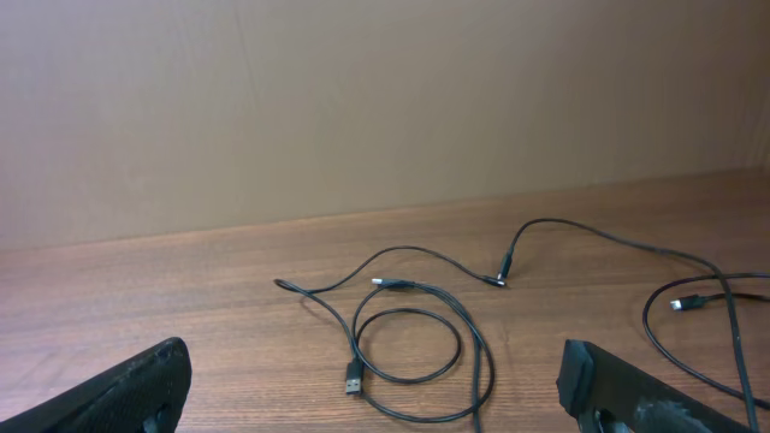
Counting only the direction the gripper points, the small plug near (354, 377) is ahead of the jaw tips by 16.4cm.
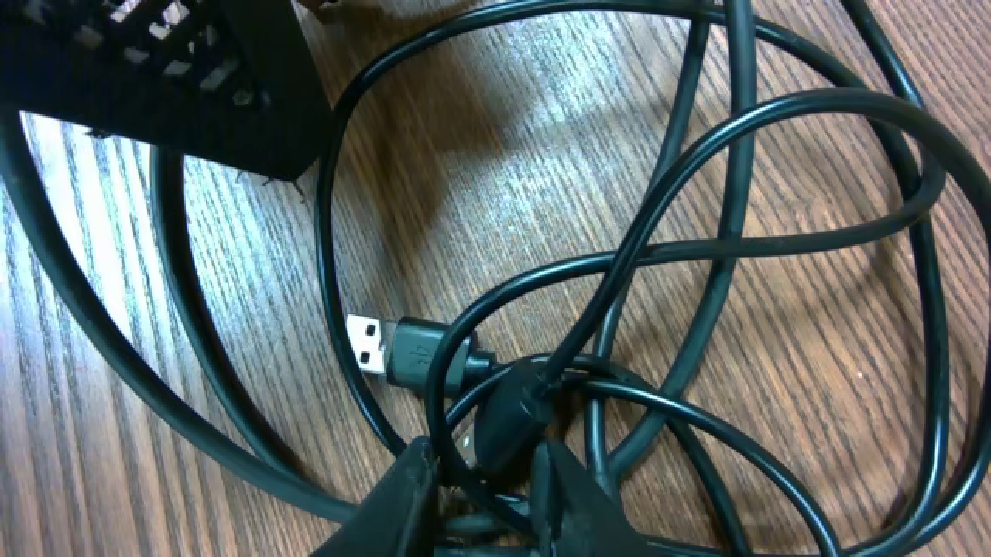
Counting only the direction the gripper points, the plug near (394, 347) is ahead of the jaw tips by 2.1cm.
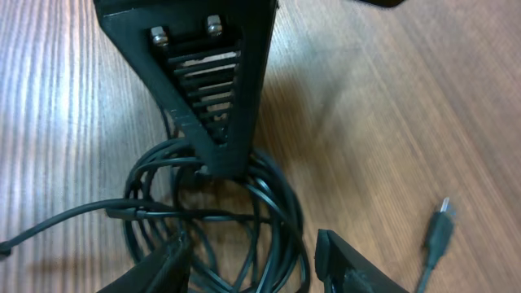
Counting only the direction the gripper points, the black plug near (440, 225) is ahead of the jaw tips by 6.9cm.
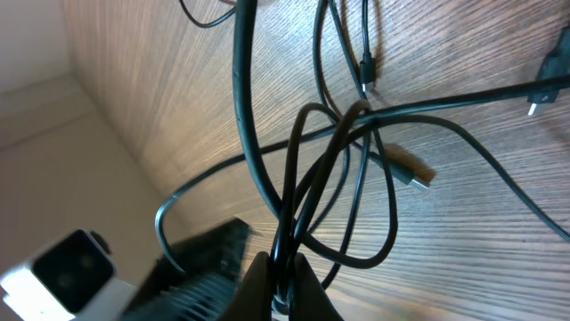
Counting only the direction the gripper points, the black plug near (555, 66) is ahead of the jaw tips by 7.3cm.
